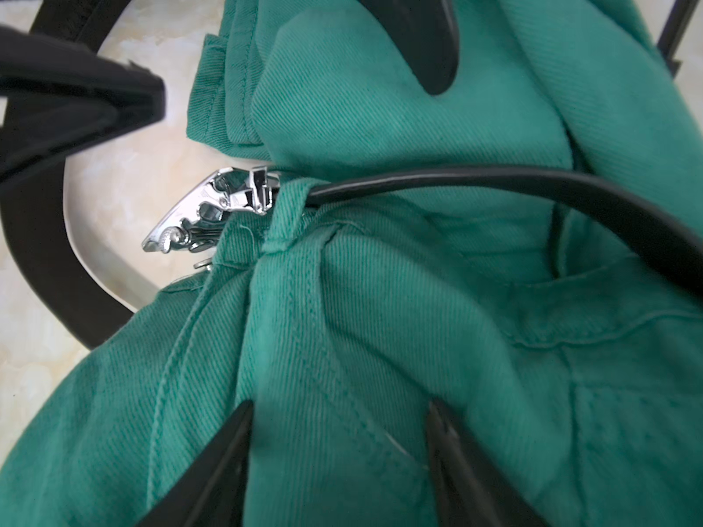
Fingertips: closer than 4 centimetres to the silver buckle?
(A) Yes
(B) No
B

